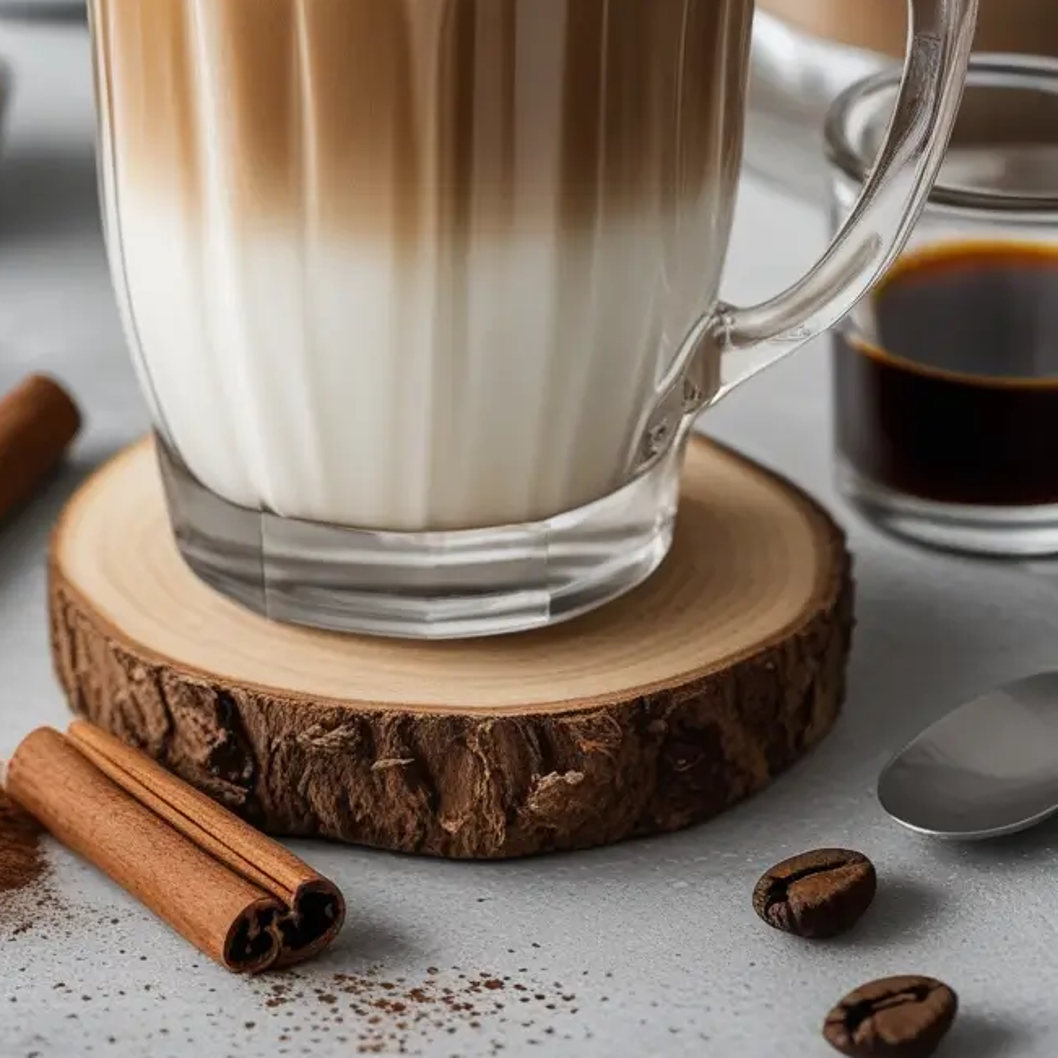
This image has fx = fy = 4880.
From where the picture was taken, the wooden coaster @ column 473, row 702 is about 51.8 cm away.
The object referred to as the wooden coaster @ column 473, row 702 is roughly 8.4 cm long.
